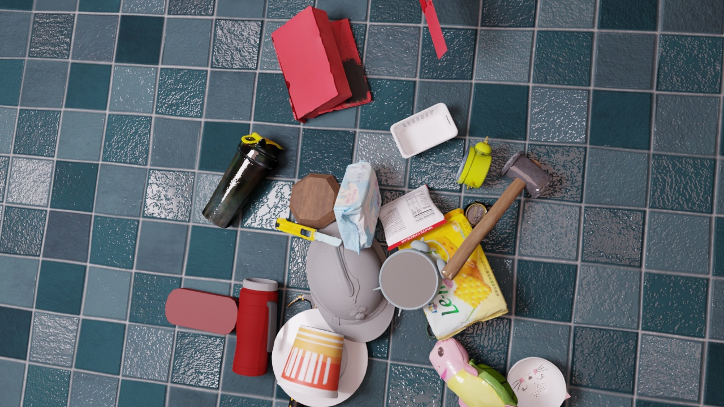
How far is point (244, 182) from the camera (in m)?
1.116
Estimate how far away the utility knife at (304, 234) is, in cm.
111.1
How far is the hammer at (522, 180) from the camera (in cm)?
104.0
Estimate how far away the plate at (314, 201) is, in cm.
116.0
